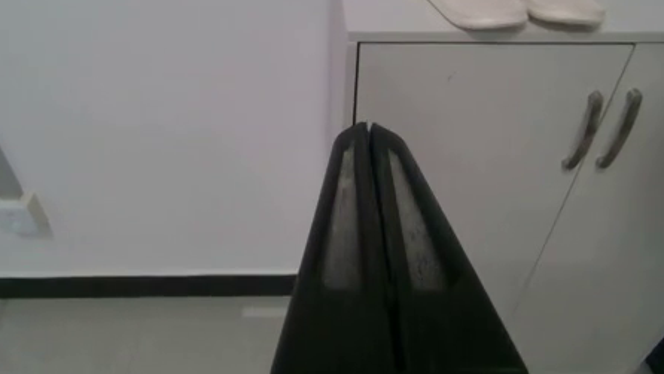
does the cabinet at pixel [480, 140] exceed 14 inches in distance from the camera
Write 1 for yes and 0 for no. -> 1
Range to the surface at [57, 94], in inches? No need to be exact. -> Approximately 26 inches.
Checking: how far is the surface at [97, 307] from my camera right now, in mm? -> Looks like 923 millimetres.
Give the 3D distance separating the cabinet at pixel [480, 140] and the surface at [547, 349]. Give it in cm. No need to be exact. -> About 44 centimetres.
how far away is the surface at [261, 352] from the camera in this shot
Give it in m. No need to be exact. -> Looks like 0.89 metres.
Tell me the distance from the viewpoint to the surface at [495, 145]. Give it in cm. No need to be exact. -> I'd estimate 45 centimetres.
